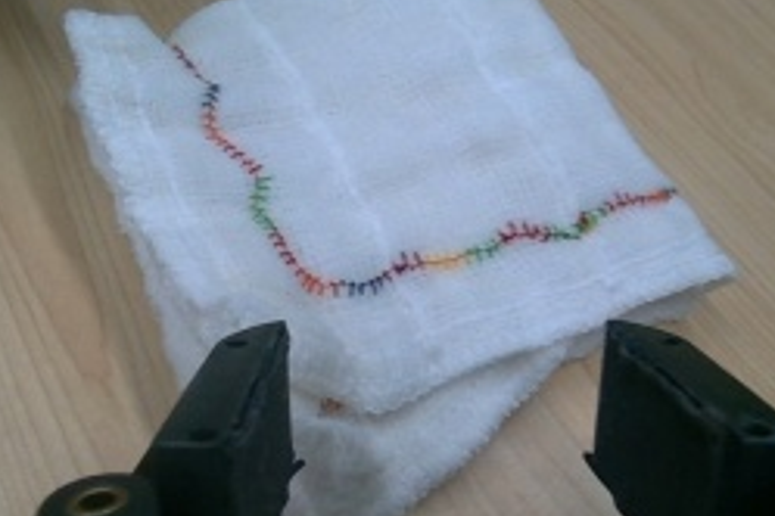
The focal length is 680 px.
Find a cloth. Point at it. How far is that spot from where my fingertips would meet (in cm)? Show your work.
Where the fingertips would meet: at (441, 362), depth: about 11.2 cm
Cloth: at (384, 197), depth: about 16.3 cm
Forward = object depth - fingertip depth = 16.3 - 11.2 = 5.1 cm
Right of the fingertips: about -1.0 cm
Down from the fingertips: about -3.7 cm
Total distance = sqrt(forward^2 + right^2 + down^2) = sqrt(5.1^2 + (-1.0)^2 + (-3.7)^2) = 6.4 cm
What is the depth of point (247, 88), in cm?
16.7
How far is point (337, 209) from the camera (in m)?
0.159
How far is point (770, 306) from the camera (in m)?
0.200
